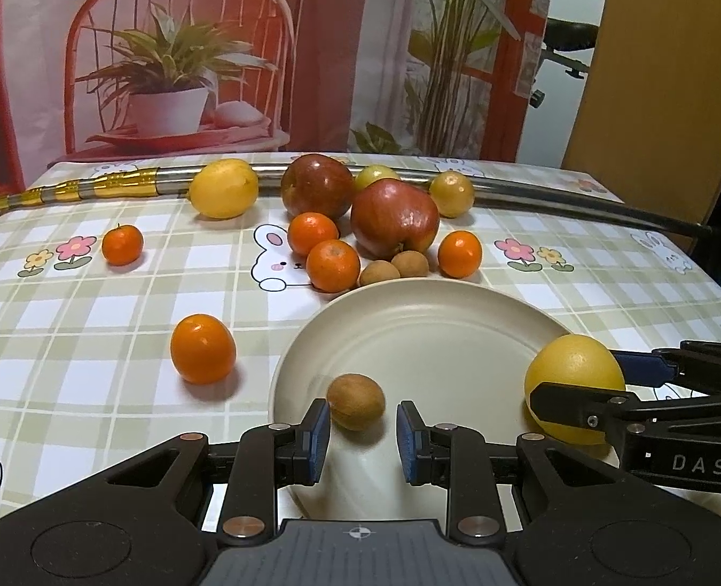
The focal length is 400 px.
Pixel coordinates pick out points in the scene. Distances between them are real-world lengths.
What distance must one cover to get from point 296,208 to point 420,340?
0.16 metres

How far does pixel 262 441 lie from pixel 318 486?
3.17 inches

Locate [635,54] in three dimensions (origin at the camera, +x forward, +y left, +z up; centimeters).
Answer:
(47.8, -47.9, 42.7)

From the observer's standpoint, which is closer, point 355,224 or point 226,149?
point 355,224

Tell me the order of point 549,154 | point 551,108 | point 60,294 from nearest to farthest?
point 60,294, point 551,108, point 549,154

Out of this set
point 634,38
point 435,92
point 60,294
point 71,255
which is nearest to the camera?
point 60,294

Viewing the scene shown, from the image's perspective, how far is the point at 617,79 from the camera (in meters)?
0.53

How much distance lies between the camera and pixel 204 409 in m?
0.19

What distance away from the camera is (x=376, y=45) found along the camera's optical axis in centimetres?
61.2

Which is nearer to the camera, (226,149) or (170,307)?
(170,307)

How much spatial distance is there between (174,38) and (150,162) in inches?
9.87

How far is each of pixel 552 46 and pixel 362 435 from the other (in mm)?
1090

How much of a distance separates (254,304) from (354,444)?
0.12m

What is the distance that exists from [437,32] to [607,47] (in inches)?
12.57

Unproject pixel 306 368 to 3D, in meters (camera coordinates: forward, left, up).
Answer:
(0.201, 0.028, -0.039)

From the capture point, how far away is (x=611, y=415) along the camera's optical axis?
0.13 meters

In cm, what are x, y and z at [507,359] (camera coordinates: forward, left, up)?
(23.7, -9.2, -4.1)

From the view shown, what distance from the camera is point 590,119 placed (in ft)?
1.98

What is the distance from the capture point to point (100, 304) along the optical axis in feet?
0.79

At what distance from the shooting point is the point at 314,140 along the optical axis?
709 millimetres

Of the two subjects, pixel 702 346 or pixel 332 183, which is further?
pixel 332 183

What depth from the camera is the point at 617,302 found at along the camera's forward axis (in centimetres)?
31.9

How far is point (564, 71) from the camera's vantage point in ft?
2.80
